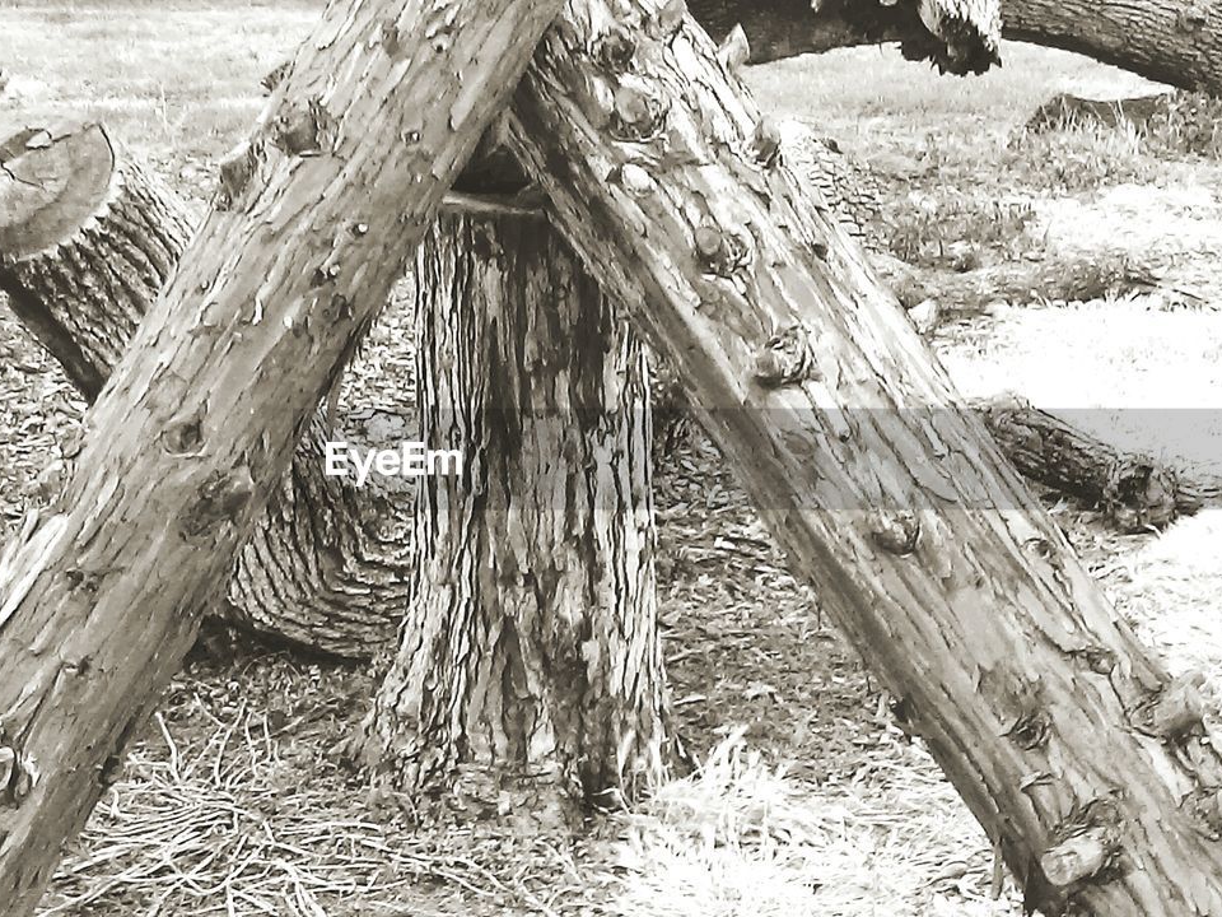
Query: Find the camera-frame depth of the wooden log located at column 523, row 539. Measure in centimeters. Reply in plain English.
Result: It's 299 cm away.
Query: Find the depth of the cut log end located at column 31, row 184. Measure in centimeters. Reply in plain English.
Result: It's 298 cm away.
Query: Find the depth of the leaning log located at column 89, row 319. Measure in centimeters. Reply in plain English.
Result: It's 315 cm away.
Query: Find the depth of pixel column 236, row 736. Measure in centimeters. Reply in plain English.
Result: It's 335 cm away.
